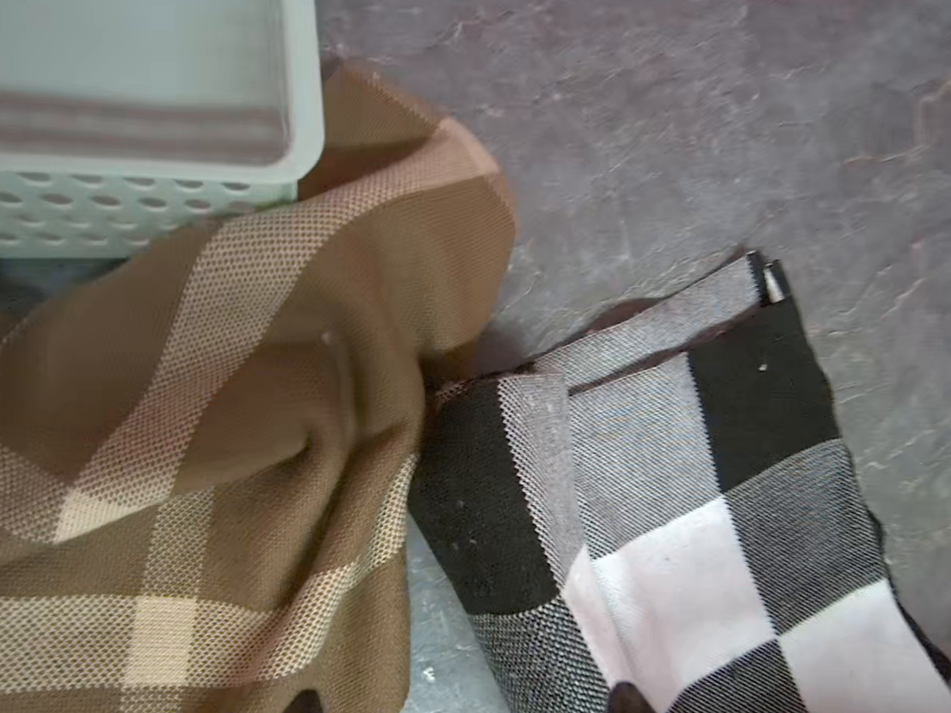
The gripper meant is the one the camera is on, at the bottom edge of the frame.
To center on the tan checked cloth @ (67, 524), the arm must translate left.
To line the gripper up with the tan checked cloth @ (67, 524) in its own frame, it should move 14.1 centimeters to the left and 2.7 centimeters down.
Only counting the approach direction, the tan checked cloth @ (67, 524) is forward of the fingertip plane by 8.5 centimeters.
